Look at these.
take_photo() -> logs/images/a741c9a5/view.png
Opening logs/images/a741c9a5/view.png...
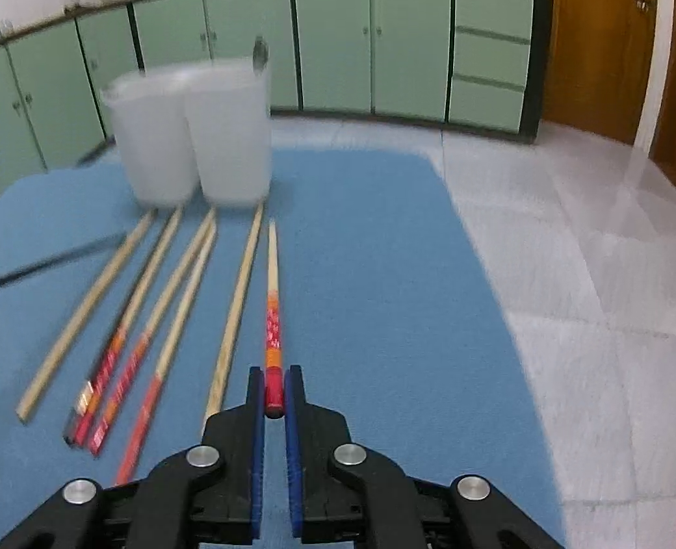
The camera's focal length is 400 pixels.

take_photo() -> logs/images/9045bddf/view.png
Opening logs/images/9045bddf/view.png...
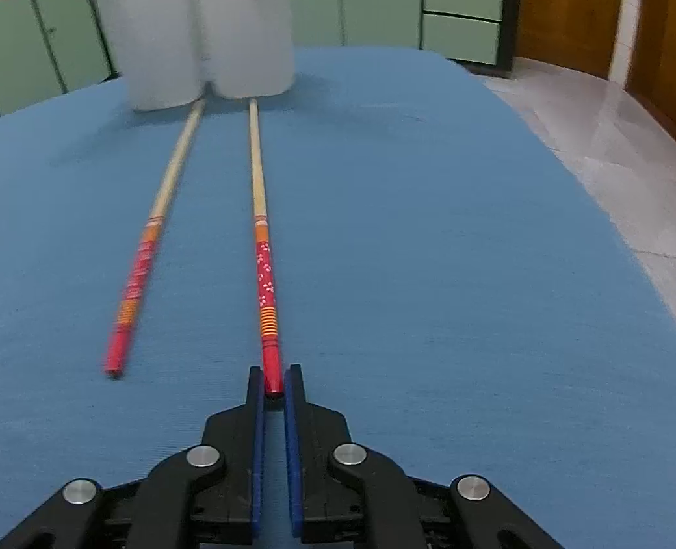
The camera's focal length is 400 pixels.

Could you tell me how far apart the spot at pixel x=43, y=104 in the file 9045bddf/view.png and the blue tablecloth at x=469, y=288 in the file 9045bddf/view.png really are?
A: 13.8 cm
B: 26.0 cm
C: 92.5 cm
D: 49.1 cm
D
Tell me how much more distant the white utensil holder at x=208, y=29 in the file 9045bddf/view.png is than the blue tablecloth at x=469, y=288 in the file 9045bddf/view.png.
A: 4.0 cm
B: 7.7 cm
B
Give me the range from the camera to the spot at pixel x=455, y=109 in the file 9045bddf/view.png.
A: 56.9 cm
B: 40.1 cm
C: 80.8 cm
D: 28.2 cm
D
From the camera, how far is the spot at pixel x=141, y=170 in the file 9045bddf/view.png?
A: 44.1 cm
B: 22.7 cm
B
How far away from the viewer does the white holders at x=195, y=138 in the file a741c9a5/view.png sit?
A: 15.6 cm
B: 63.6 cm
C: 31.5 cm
C
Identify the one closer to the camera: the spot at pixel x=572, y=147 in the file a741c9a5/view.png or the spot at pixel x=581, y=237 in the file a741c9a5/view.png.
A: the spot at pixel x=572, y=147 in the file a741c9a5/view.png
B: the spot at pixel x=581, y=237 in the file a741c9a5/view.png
B
